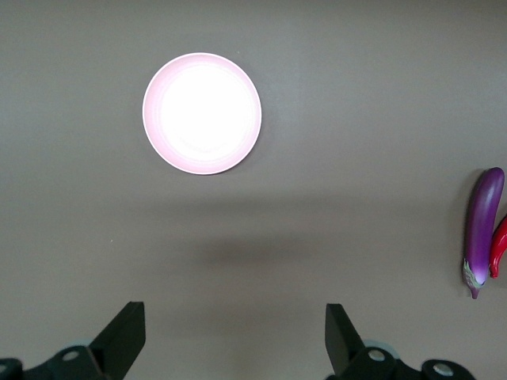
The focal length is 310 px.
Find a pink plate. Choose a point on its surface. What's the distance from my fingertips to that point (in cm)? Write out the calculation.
Where the fingertips would meet: at (236, 309), depth ≈ 16.4 cm
Pink plate: at (202, 113), depth ≈ 52.5 cm
Ahead = object depth - fingertip depth = 52.5 - 16.4 = 36.1 cm
Right of the fingertips ≈ -8.1 cm
Down from the fingertips ≈ -19.9 cm
Distance = √(ahead² + right² + down²) = √(36.1² + (-8.1)² + (-19.9)²) = 42.0 cm
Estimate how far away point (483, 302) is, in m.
0.600
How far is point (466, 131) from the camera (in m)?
0.542
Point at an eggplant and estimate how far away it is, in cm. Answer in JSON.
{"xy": [483, 229], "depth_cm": 54.5}
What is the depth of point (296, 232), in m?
0.568
